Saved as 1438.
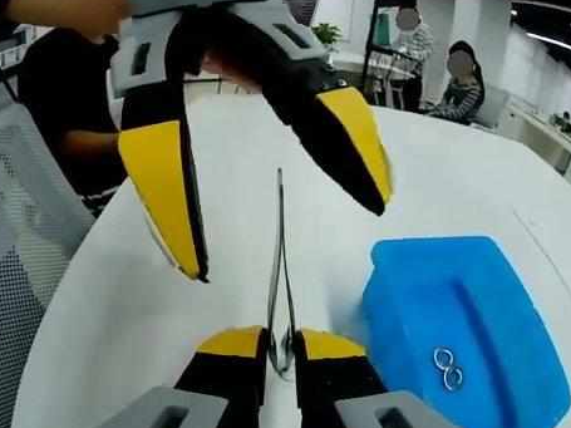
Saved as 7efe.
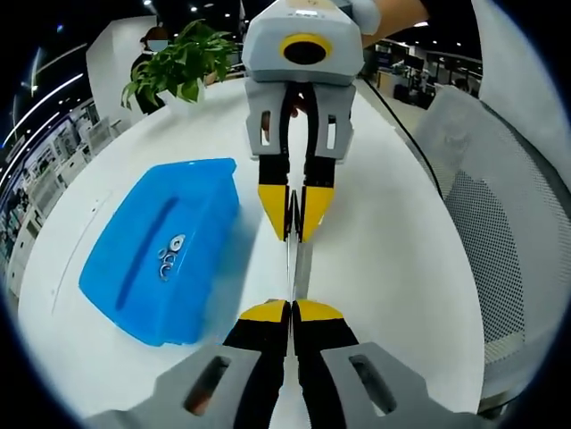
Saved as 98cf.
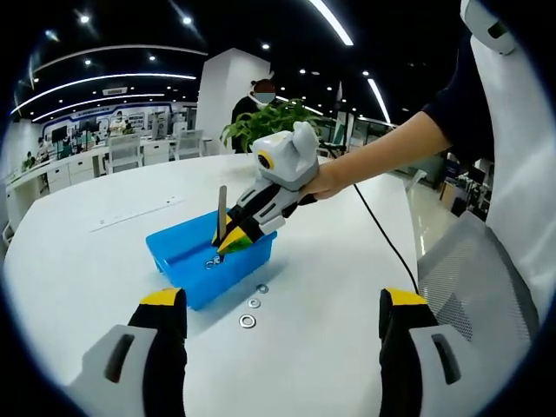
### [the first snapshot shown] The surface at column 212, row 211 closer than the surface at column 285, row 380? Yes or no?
no

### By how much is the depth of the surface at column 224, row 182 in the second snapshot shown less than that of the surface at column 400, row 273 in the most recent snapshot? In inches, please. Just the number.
4.9

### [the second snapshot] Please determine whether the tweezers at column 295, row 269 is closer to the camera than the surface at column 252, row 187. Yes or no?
yes

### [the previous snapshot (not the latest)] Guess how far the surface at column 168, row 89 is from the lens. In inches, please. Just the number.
14.6

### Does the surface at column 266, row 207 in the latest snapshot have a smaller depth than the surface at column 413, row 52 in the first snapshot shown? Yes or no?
yes

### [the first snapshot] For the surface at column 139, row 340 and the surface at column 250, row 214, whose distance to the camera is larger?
surface at column 250, row 214

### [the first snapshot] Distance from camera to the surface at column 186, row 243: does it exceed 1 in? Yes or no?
yes

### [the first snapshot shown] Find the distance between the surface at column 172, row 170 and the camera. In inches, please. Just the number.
2.7

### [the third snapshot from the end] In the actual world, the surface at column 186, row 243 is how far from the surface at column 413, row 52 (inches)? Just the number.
90.4

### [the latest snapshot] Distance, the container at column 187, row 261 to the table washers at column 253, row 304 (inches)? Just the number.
5.0

